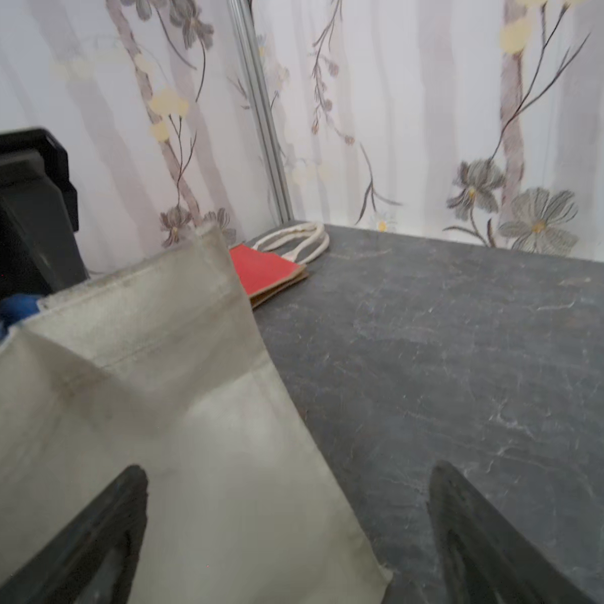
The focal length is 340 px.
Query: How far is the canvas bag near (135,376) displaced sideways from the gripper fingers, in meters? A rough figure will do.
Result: Approximately 0.05 m to the left.
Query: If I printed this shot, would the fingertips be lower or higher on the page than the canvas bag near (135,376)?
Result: In the shot, the fingertips appear lower than the canvas bag near (135,376).
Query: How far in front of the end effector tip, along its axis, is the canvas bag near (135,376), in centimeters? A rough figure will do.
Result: About 3 cm, forward only.
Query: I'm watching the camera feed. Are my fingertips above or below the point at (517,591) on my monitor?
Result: The fingertips appear above the point at (517,591) in the frame.
